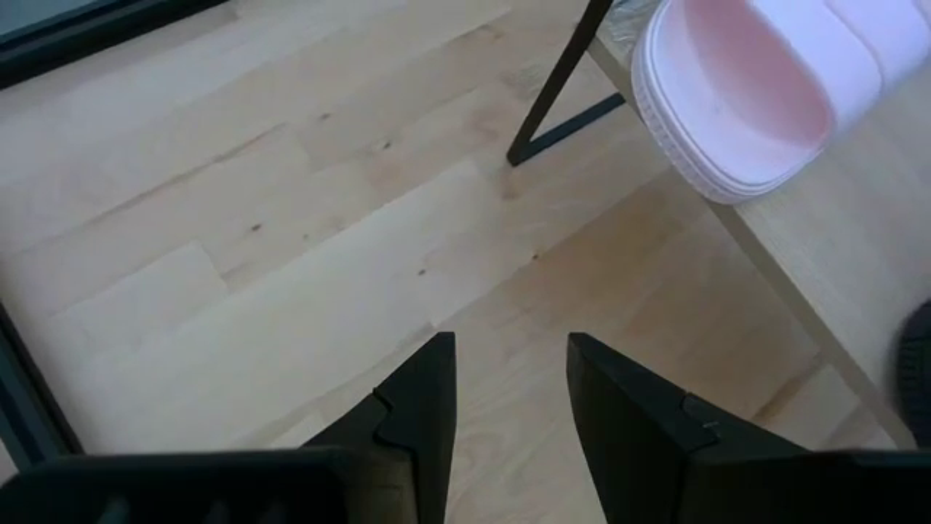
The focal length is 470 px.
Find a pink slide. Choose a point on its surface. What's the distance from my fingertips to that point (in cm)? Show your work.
Where the fingertips would meet: pixel (513, 348), depth ≈ 11.0 cm
Pink slide: pixel (764, 73), depth ≈ 19.5 cm
Ahead = object depth − fingertip depth = 19.5 − 11.0 = 8.5 cm
Right of the fingertips ≈ 11.4 cm
Down from the fingertips ≈ -10.0 cm
Straight-line distance = √(ahead² + right² + down²) = √(8.5² + 11.4² + (-10.0)²) = 17.4 cm
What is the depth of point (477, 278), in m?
0.341
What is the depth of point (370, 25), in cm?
37.7
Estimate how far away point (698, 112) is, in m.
0.196
